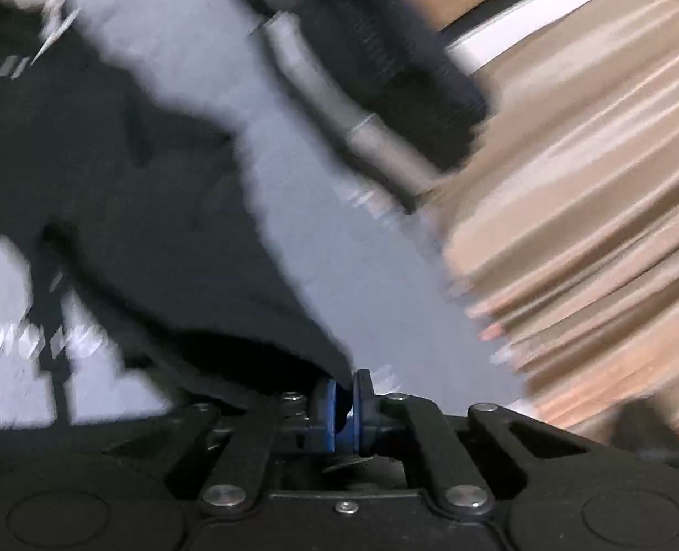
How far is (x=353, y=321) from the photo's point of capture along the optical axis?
31.6cm

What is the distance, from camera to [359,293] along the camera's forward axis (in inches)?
13.93

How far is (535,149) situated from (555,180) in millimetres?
137

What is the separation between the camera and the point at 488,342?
0.614 metres

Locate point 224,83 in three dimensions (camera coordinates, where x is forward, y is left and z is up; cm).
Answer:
(38.7, 12.0, 20.0)

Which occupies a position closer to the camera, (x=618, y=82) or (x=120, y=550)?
(x=120, y=550)

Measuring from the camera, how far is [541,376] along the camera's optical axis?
3.807 ft

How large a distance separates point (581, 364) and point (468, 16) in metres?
1.489

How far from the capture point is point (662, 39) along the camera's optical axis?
100.3 centimetres

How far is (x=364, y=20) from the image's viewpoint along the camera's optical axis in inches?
19.13

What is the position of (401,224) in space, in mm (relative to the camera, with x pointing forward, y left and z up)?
(596, -90, 75)

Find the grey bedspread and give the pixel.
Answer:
(313, 199)

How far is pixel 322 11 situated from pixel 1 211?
1.862 feet

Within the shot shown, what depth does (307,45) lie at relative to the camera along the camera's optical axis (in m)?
0.536

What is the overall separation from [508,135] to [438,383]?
123.5 centimetres

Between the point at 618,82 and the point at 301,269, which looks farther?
the point at 618,82

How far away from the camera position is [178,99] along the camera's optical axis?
292 millimetres

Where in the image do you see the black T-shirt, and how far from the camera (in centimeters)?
[60, 177], 15.6 centimeters

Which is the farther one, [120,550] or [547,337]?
[547,337]
